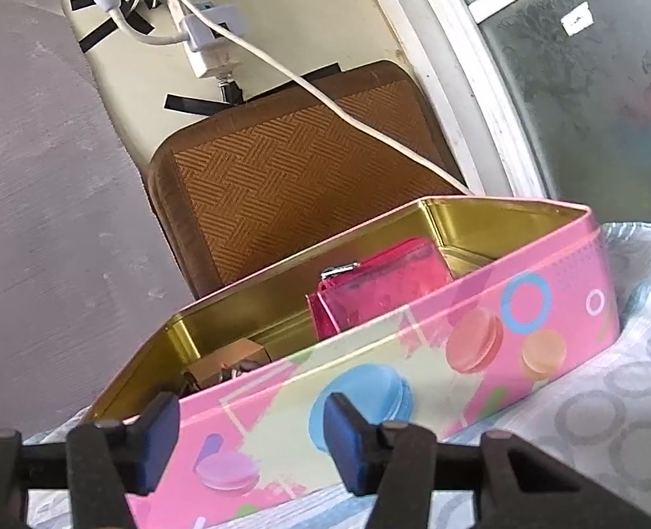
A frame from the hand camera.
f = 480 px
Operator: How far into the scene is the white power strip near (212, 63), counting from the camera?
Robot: I'd estimate 46.2cm.
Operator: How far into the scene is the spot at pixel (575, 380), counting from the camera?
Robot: I'd estimate 19.0cm.
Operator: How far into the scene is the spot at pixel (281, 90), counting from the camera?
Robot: I'd estimate 51.0cm.
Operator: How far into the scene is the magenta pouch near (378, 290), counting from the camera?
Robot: I'd estimate 29.4cm.
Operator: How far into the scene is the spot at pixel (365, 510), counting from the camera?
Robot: I'd estimate 17.1cm.
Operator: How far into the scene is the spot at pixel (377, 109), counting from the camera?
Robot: I'd estimate 53.2cm.
